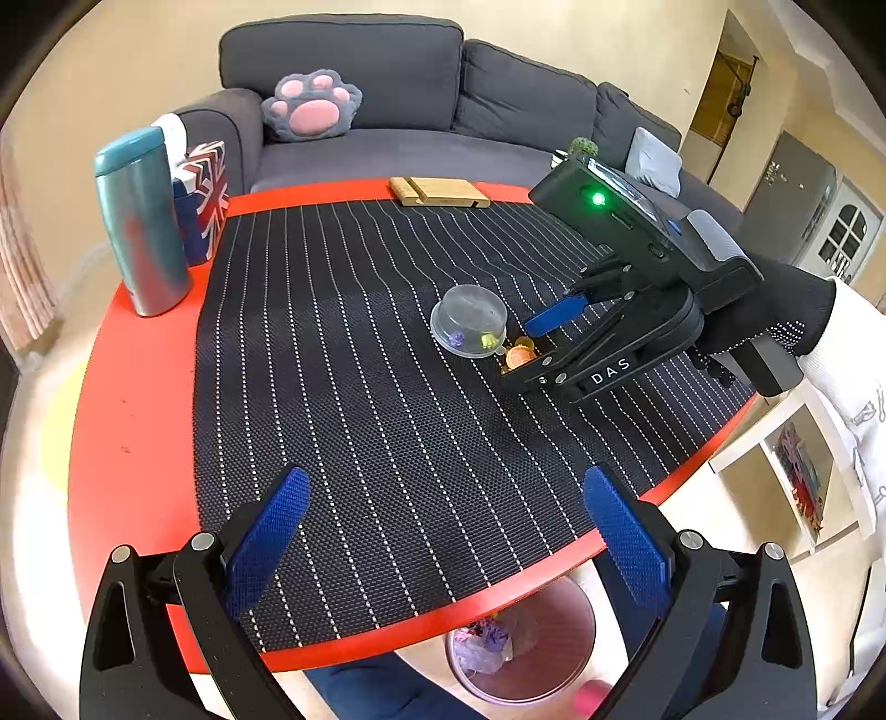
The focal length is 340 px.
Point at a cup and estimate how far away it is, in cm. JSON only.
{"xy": [468, 320], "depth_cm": 24.1}
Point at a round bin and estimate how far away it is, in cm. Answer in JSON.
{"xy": [521, 643], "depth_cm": 44.9}
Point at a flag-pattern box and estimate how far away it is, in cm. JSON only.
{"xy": [202, 200], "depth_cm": 23.3}
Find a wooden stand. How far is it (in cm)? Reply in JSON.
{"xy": [438, 193], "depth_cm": 41.2}
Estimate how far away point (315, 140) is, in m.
0.71
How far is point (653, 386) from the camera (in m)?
0.27
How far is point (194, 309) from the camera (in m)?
0.23
